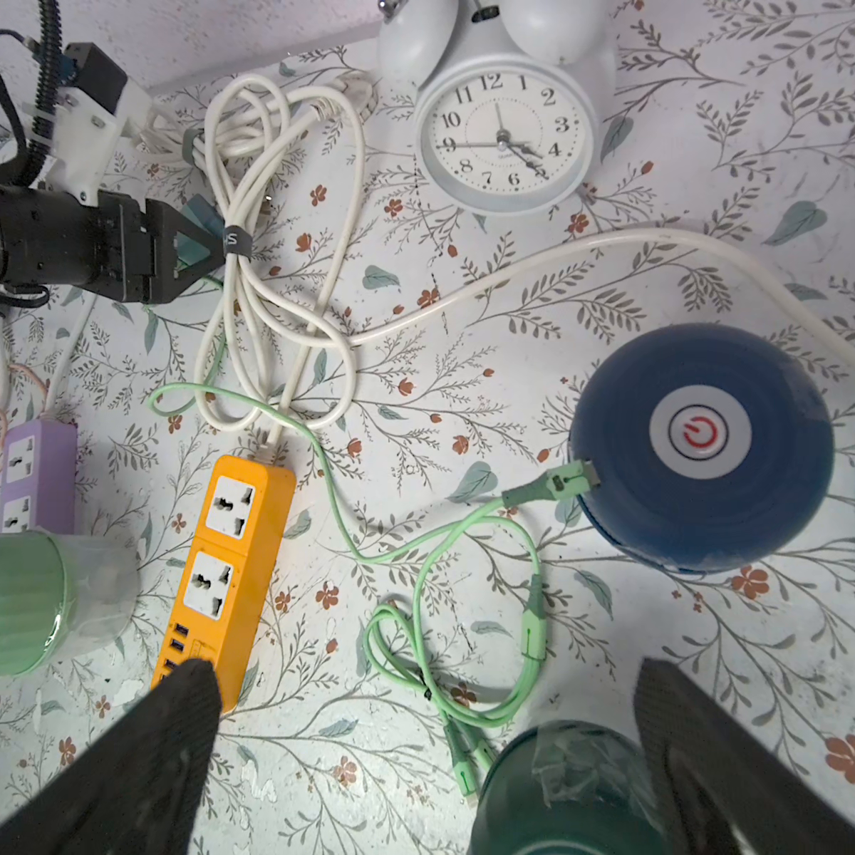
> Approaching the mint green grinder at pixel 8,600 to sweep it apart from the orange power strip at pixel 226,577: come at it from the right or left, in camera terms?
right
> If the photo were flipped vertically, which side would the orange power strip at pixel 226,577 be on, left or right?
left
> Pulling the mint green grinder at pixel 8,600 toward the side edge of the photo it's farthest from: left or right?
right
